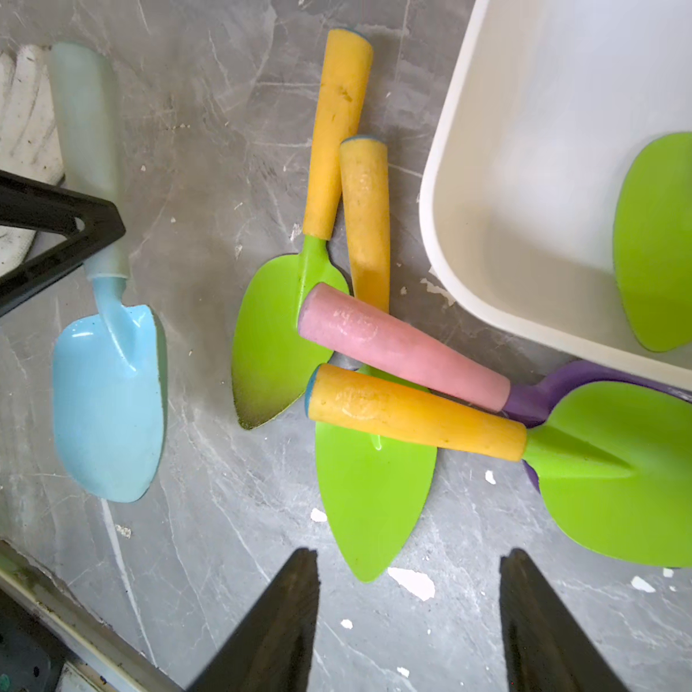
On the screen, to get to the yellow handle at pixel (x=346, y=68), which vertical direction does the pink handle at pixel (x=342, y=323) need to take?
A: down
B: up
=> B
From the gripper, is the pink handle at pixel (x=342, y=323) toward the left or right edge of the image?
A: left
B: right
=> A
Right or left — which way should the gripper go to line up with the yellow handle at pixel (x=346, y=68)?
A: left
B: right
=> A
